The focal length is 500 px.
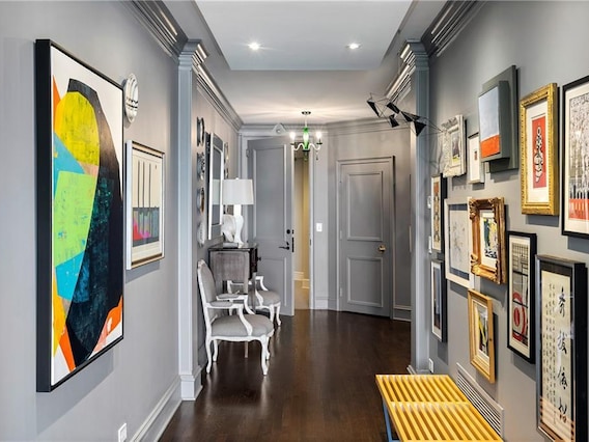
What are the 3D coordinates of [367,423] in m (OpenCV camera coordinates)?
(0.47, 1.31, 3.25)

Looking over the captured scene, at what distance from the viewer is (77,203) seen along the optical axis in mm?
1930

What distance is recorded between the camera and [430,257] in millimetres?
3722

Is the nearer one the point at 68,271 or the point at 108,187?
the point at 68,271

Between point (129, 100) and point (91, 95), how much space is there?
0.51 metres

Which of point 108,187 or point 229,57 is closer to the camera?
point 108,187

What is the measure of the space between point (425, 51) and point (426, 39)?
0.17m

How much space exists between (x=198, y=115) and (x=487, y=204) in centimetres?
249

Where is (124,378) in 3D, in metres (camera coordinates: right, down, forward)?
(-0.86, 0.79, 2.57)

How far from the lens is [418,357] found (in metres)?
3.79

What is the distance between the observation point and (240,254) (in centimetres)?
463

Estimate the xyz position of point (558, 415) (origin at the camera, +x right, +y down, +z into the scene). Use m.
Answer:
(0.93, 0.69, 1.76)

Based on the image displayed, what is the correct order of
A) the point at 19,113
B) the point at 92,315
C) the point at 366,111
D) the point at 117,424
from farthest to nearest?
1. the point at 366,111
2. the point at 117,424
3. the point at 92,315
4. the point at 19,113

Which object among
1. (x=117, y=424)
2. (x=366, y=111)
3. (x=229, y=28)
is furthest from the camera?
(x=366, y=111)

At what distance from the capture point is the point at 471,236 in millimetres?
2711

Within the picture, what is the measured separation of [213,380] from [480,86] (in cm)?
302

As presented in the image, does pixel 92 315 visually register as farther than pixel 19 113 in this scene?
Yes

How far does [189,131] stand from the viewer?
365 centimetres

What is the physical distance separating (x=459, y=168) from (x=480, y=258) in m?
0.59

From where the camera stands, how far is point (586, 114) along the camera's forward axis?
160 cm

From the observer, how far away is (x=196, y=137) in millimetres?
3927

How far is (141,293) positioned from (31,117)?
1346 millimetres

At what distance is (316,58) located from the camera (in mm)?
3476
